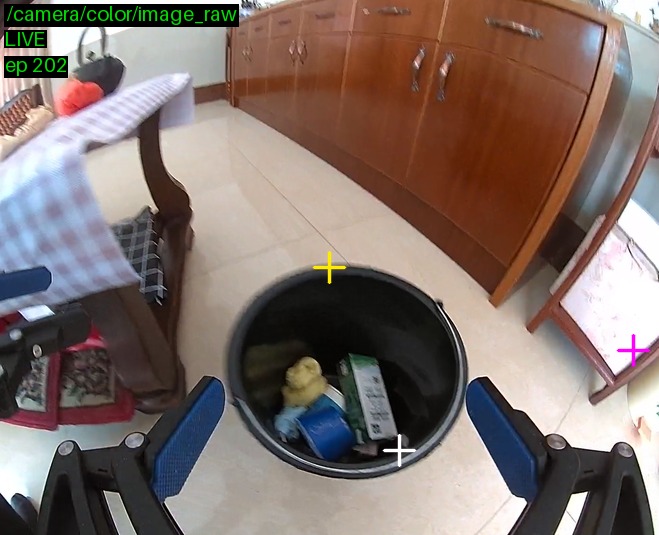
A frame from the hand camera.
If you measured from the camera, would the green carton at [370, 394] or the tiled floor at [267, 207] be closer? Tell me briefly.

The green carton, it seems.

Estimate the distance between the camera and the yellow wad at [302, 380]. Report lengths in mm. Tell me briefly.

Roughly 400 mm from the viewpoint.

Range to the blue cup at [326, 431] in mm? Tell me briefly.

309 mm or so.

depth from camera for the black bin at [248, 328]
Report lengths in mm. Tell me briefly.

Its depth is about 279 mm.

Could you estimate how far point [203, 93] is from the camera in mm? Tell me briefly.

Roughly 2161 mm.

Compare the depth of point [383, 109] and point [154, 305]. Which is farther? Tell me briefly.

The farther one is point [383, 109].

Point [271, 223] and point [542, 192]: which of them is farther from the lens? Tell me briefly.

It would be point [271, 223].

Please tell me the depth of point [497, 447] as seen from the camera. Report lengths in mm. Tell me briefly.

Around 67 mm.

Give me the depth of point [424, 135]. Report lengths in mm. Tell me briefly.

Approximately 673 mm.

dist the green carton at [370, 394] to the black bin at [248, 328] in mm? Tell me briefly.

Close to 201 mm.

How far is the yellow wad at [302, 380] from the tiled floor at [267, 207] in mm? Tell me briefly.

Estimated: 614 mm.

